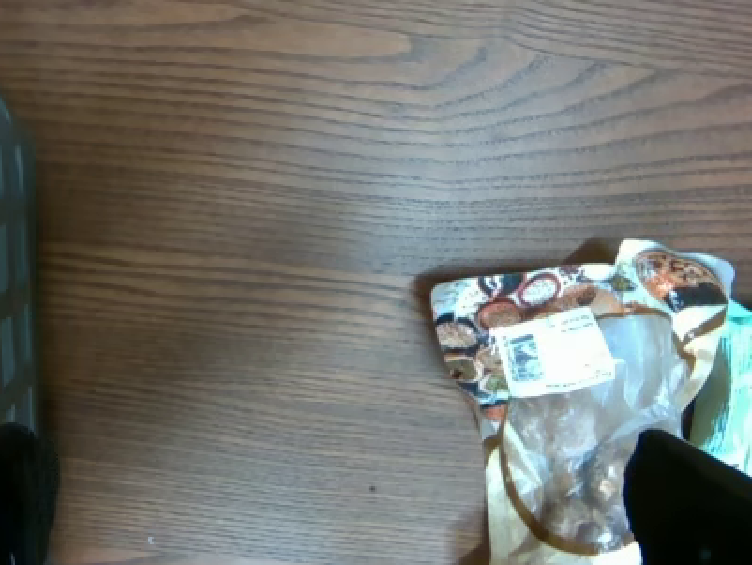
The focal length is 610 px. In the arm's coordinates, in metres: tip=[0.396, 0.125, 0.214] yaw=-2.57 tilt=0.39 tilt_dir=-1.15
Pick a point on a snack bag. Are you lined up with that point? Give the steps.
Snack bag: pixel (580, 342)
Spot straight below the gripper: (309, 275)
Offset right in the picture: about 0.127 m
Offset up in the picture: about -0.027 m
Picture right, in the arm's axes = (cos(yaw), sin(yaw)) = (cos(-2.57), sin(-2.57)) = (-0.841, -0.541)
Picture up, in the arm's axes = (-sin(yaw), cos(yaw)) = (0.541, -0.841)
Move = offset right * picture right + offset up * picture up = 0.127 * (-0.841, -0.541) + (-0.027) * (0.541, -0.841) = (-0.121, -0.046) m
Target = tip + move = (0.396, 0.125) + (-0.121, -0.046) = (0.275, 0.079) m
Distance to move = sqrt((-0.121)^2 + (-0.046)^2) = 0.129 m
Lined up (within 0.02 m)? 0.129 >= 0.02, so no
